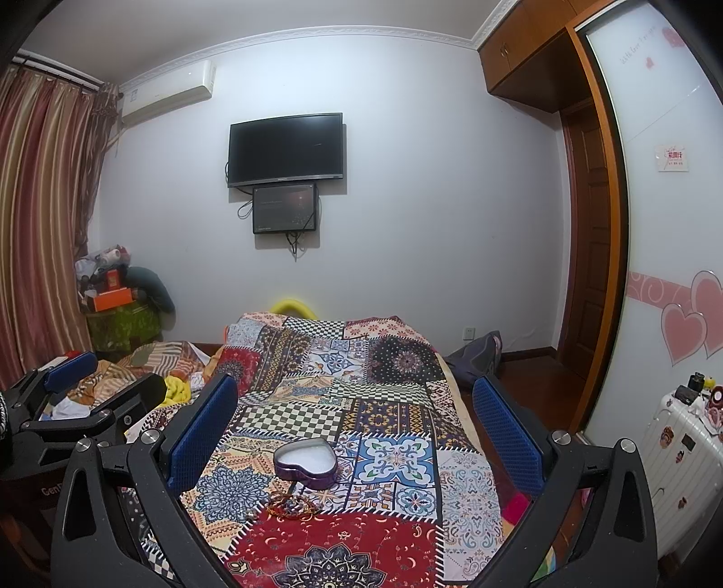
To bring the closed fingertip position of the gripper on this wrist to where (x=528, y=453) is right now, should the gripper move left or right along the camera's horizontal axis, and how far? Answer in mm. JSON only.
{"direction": "right", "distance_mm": 56}

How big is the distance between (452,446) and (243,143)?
184.8cm

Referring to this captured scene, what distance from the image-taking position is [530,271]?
1.78 meters

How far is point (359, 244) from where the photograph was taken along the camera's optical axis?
5.635 feet

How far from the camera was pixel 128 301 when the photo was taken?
1.35 metres

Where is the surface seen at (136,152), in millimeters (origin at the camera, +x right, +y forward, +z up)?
(-1717, 1491, 1165)

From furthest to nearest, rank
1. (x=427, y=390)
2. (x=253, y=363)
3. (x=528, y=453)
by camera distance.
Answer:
(x=253, y=363) > (x=427, y=390) > (x=528, y=453)

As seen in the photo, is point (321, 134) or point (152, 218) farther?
point (152, 218)

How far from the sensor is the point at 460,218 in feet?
5.54

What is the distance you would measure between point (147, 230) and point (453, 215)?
219.6cm

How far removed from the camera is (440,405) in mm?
663

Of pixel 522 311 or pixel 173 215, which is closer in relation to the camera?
pixel 173 215

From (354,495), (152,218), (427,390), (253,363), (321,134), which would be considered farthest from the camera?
(152,218)

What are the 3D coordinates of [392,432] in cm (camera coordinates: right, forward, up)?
(7.8, 49.7, -25.8)

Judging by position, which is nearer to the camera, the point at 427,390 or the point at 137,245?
the point at 427,390

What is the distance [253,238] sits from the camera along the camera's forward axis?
1692mm

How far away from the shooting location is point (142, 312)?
1.50 meters

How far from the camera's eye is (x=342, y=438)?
18.92 inches

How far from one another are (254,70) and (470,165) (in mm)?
1682

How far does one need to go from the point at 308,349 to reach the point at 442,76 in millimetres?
1997

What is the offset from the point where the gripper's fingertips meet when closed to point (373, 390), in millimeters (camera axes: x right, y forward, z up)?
(56, 584, -204)

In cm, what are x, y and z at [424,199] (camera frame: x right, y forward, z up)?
(45.5, 165.9, 63.1)

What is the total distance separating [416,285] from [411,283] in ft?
0.12

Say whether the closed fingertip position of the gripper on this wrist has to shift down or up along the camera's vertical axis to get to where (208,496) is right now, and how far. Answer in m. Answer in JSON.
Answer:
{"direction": "down", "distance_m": 0.263}

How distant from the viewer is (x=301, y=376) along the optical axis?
32.45 inches

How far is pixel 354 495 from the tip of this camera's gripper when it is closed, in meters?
0.31

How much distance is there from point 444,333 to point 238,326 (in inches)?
55.05
